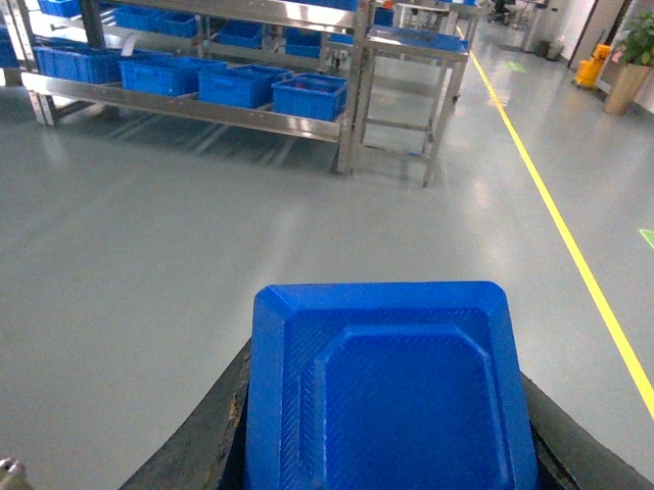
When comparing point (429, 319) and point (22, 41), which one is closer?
point (429, 319)

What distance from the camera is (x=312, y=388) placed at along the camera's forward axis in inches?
2.56

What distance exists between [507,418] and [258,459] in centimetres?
4.1

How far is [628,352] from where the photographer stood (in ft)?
5.150

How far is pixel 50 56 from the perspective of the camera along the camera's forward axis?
2311mm

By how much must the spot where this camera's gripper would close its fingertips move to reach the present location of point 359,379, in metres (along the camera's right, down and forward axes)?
(-0.005, -0.003, -0.035)

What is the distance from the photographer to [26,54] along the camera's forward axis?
2.378 metres

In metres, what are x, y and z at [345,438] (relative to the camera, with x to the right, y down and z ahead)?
(0.001, 0.028, 0.064)

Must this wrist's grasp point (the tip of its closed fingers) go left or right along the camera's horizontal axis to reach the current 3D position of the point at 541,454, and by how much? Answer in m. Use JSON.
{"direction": "right", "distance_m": 0.025}

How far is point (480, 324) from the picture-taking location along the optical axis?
2.72 inches

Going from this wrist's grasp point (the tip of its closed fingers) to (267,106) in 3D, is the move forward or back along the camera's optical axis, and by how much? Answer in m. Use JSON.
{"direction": "forward", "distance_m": 2.232}

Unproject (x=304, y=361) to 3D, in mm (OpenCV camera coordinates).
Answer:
(-5, 17, 66)

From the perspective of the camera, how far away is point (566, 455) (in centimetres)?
6.3

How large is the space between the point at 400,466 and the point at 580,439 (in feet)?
0.095

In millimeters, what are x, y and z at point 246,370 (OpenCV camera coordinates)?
(-16, 20, 73)

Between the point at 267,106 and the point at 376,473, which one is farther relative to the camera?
the point at 267,106

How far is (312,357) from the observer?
0.216 feet

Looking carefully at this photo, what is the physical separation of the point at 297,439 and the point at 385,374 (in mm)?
17

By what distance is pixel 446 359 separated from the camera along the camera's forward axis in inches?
2.64

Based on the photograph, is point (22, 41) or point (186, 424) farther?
point (22, 41)

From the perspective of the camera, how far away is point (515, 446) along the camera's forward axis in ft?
0.222

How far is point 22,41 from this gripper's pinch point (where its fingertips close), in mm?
3126

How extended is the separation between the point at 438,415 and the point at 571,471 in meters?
0.021

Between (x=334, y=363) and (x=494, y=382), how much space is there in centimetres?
2.7
